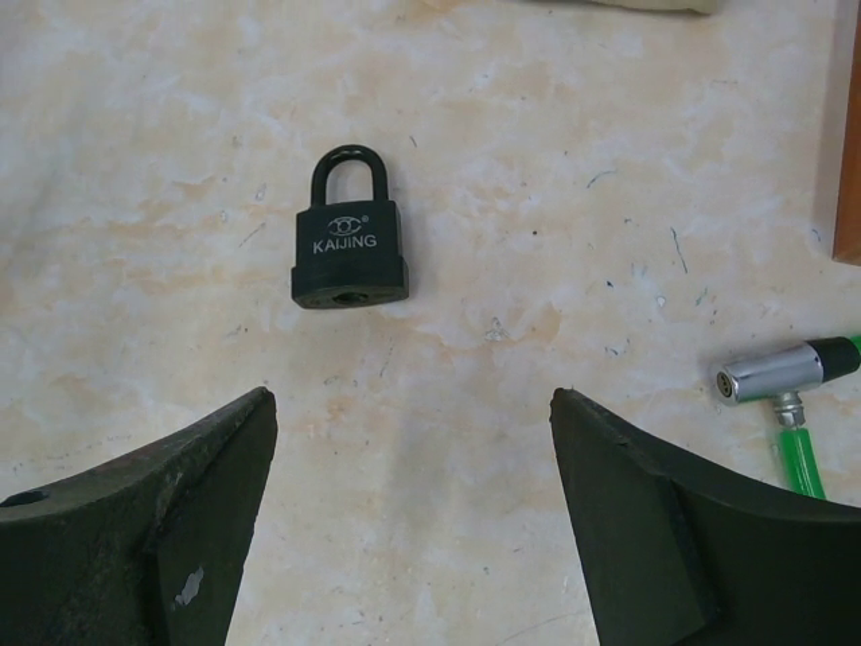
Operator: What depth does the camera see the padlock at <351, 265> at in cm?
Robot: approx. 25.3 cm
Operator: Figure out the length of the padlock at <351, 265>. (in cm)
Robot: approx. 8.9 cm
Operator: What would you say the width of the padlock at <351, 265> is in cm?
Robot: approx. 5.2 cm
